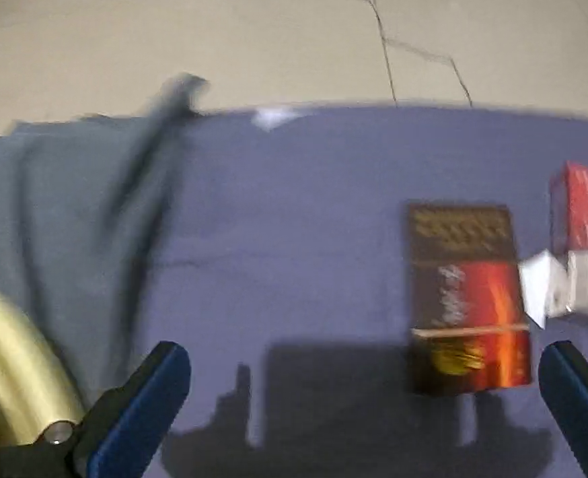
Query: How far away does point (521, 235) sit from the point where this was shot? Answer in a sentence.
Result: Looking through the camera, point (521, 235) is about 20.5 centimeters away.
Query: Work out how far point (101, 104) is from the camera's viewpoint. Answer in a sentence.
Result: The image puts point (101, 104) at a depth of 89.5 centimeters.
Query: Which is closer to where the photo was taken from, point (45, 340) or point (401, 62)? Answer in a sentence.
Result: Checking point (45, 340) against point (401, 62), the one with less depth is point (45, 340).
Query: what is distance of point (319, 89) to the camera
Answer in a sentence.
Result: From the lens, point (319, 89) is about 93.0 centimeters away.
